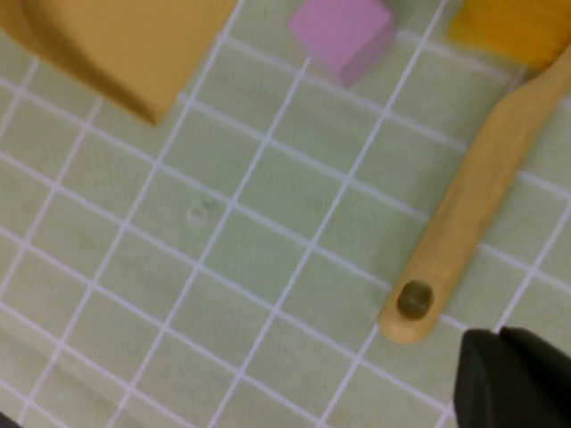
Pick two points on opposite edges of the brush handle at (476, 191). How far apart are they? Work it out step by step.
Actual span ≈ 14.7 cm
Endpoints: (394, 339), (544, 72)
Apparent span = √((544 - 394)² + (339 - 72)²) = 306 px
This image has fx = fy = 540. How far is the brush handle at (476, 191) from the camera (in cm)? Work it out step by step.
Depth = focal length × actual span / apparent span = 540 × 14.7 / 306 = 25.9 cm
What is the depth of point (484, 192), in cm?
26.1
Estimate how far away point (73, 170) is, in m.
0.301
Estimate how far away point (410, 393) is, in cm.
27.0
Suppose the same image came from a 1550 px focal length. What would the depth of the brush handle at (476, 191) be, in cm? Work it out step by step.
Depth = focal length × actual span / apparent span = 1550 × 14.7 / 306 = 74.5 cm
